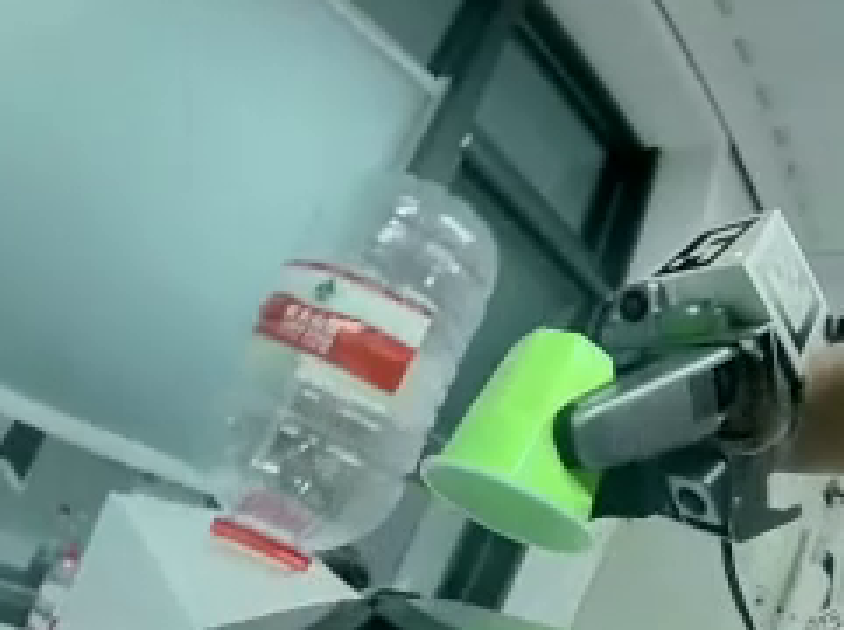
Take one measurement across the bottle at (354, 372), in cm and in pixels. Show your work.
True span ≈ 21.2 cm
Endpoints: (256, 329), (435, 409)
Span in pixels = √((435 - 256)² + (409 - 329)²) = 196 px
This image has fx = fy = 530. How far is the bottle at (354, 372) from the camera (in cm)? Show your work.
Distance = focal length · true span / span in pixels = 530 · 21.2 / 196 = 57.3 cm
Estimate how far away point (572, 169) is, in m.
1.839
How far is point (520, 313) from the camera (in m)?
1.721
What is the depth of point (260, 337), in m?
0.565
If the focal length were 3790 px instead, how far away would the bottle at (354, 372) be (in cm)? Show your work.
Distance = focal length · true span / span in pixels = 3790 · 21.2 / 196 = 409.9 cm
